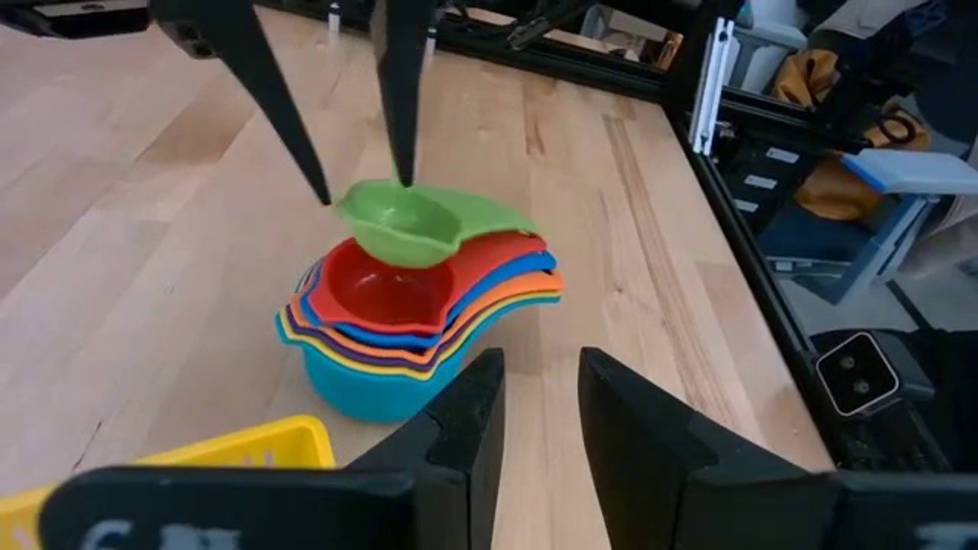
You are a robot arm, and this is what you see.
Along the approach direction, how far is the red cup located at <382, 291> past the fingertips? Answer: 13 cm.
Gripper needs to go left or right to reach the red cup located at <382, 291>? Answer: Left.
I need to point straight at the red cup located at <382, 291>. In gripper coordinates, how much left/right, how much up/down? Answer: Left: 6 cm, down: 3 cm.
